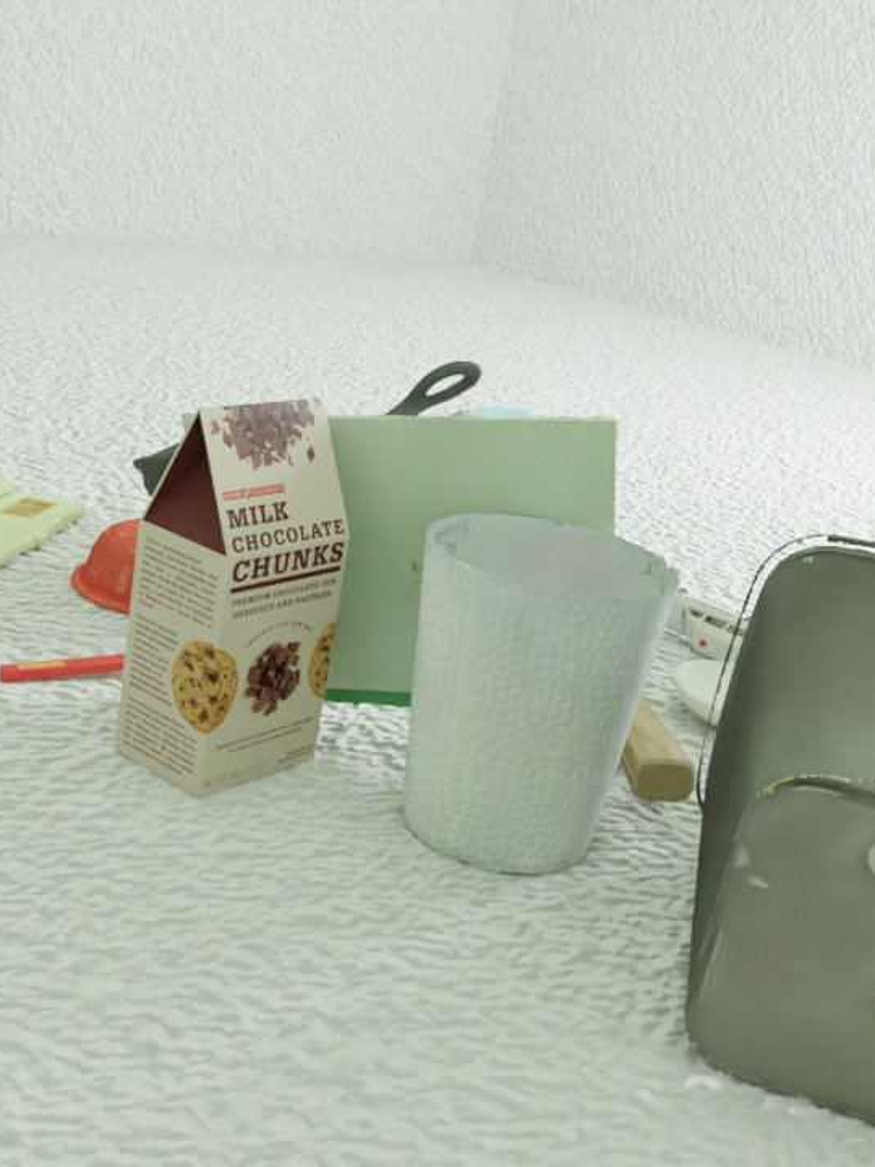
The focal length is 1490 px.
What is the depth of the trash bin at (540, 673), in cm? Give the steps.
Endpoints: (540, 518), (540, 875)
Real size: about 19.1 cm
Size in the image = 875 - 518 = 357 px
Distance = focal length * real size / size in the image = 1490 * 19.1 / 357 = 79.7 cm
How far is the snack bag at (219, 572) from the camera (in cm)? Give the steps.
Endpoints: (254, 404), (209, 794)
Real size: about 21.7 cm
Size in the image = sqrt((254 - 209)^2 + (794 - 404)^2) = 393 px
Distance = focal length * real size / size in the image = 1490 * 21.7 / 393 = 82.3 cm
